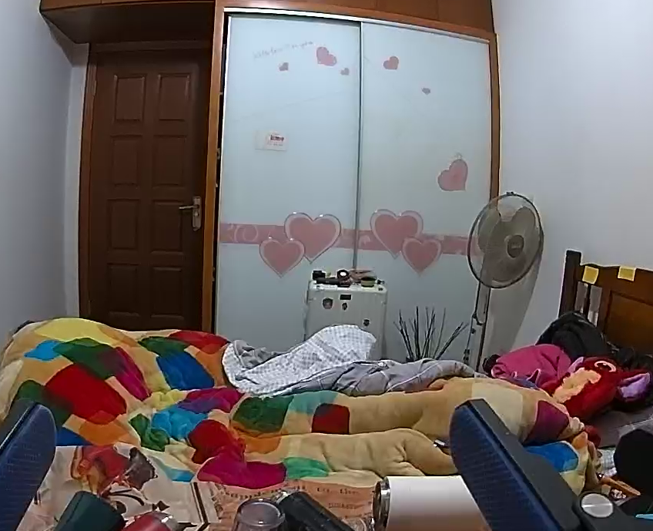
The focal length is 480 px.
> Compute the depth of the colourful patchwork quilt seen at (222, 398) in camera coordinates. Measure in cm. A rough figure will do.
106 cm
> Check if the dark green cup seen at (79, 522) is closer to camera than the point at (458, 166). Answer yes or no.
yes
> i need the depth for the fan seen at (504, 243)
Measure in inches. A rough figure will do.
79 in
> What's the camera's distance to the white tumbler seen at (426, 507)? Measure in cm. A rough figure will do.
52 cm
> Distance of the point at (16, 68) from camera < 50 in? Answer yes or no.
no
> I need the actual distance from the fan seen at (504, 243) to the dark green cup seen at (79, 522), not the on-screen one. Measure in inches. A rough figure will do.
77 in
